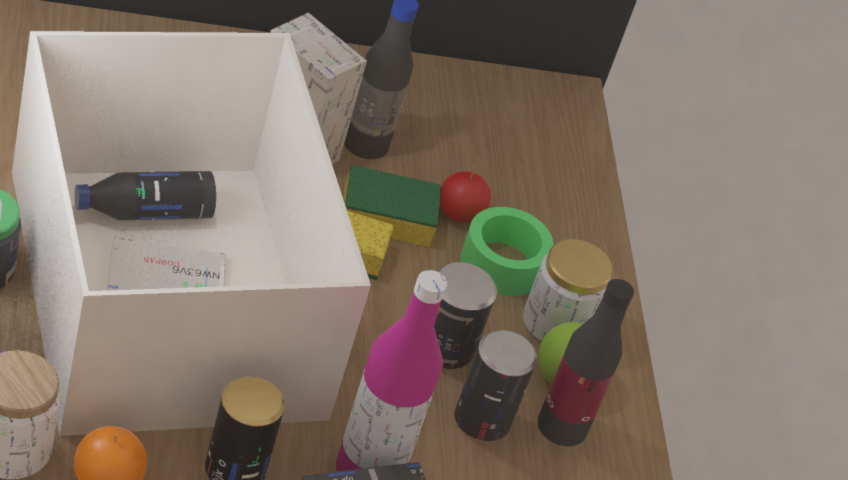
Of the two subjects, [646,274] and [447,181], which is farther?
[646,274]

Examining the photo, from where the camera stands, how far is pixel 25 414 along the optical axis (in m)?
2.127

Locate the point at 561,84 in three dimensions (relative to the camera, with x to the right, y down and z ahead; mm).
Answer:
(186, -210, 2866)

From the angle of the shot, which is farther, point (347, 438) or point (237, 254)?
point (237, 254)

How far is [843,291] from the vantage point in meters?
3.748

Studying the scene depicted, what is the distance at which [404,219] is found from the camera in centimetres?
255.2

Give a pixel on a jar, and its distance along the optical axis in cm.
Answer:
[567,286], 244.4 cm

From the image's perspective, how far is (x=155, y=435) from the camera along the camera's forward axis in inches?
89.85

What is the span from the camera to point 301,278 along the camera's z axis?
242.1 cm

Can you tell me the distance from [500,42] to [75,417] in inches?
35.15

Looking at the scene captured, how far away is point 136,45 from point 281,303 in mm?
404

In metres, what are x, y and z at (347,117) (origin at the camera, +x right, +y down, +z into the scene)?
(-0.094, -0.150, 2.597)

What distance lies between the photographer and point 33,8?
8.950 feet

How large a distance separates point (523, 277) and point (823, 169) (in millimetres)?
1582

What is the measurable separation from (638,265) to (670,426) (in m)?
0.361

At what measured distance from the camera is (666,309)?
11.849ft

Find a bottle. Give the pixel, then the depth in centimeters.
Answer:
[151, 195], 246.4 centimeters

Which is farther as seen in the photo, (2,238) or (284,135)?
(284,135)

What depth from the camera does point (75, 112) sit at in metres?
2.459
